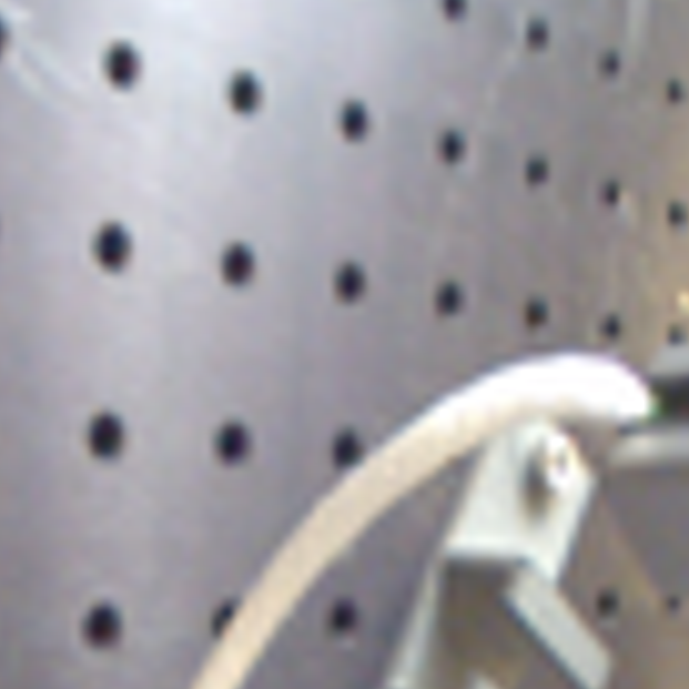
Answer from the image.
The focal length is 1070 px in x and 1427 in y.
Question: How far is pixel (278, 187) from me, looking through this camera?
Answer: approximately 20.2 cm

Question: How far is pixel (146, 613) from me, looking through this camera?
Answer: approximately 18.3 cm

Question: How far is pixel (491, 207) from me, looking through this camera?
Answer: approximately 23.2 cm

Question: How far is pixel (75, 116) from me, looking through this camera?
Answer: approximately 18.0 cm

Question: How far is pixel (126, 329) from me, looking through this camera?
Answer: approximately 18.4 cm

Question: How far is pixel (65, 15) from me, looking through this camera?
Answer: approximately 18.0 cm

